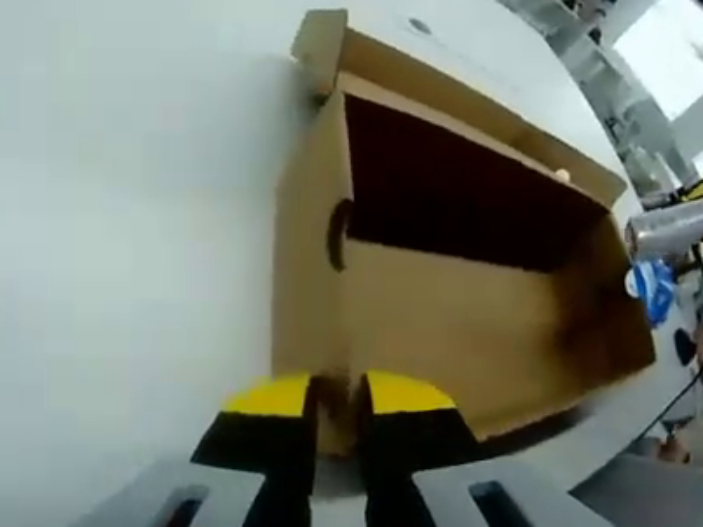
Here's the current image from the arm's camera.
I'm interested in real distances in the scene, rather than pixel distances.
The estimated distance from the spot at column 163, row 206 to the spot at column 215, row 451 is 15.5 cm.
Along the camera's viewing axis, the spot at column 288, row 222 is 18.4 cm out.
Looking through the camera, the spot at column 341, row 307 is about 11.6 cm away.
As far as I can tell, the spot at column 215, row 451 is 7.3 cm from the camera.
